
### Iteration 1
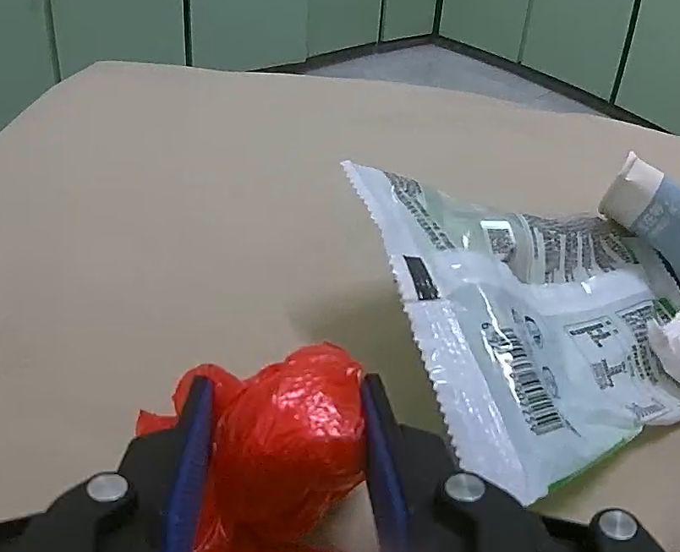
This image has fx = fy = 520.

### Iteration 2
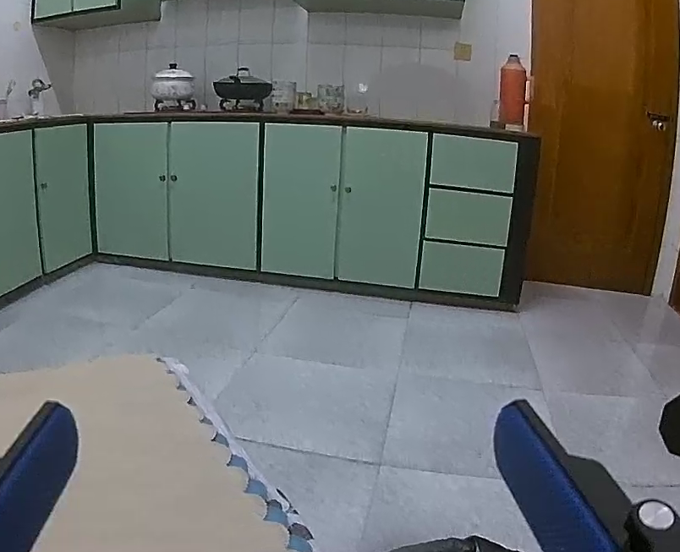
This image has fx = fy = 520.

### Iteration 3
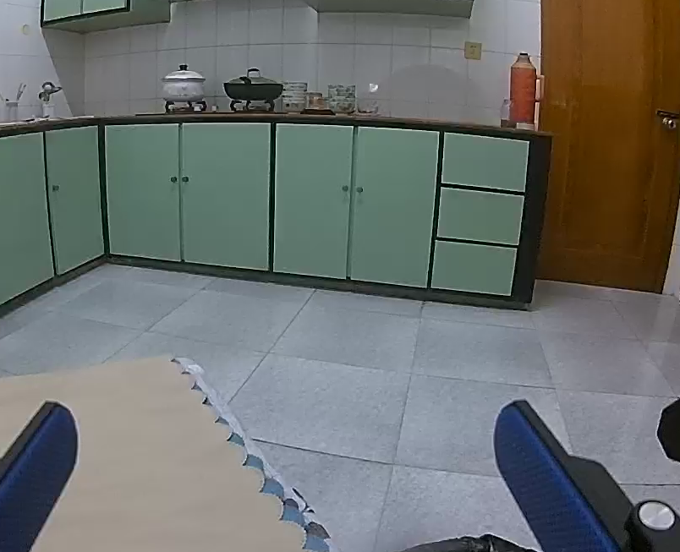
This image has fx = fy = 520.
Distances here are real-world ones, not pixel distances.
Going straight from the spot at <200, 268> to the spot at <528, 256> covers 62.1 inches.
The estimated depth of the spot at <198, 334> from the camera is 74.5 inches.
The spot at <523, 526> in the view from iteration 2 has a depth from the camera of 40.5 inches.
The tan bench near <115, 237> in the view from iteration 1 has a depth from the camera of 8.7 inches.
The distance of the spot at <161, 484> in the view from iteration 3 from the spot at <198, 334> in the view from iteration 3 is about 60.5 inches.
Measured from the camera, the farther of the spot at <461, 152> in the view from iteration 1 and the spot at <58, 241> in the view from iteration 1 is the spot at <461, 152> in the view from iteration 1.
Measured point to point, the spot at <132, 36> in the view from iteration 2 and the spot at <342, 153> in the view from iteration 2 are 65.8 inches apart.
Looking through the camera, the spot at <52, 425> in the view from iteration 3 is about 3.7 inches away.
